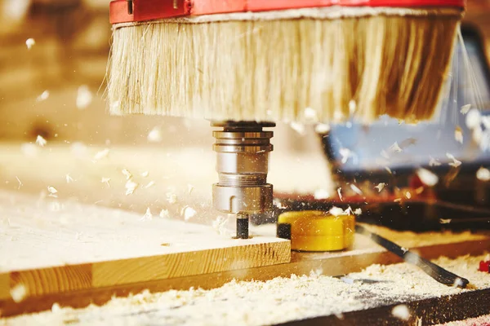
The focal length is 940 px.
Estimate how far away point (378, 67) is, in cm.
69.8
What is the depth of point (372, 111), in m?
0.706
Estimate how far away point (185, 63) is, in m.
0.748
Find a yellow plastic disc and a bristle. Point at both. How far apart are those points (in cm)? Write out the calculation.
Yellow plastic disc: pixel (318, 231), depth ≈ 86.5 cm
Bristle: pixel (284, 67), depth ≈ 70.9 cm
Offset across the image ≈ 14.1 cm
Depth offset = 86.5 - 70.9 = 15.6 cm
Total distance = √(offset across the image² + depth offset²) = √(14.1² + 15.6²) = 21.0 cm
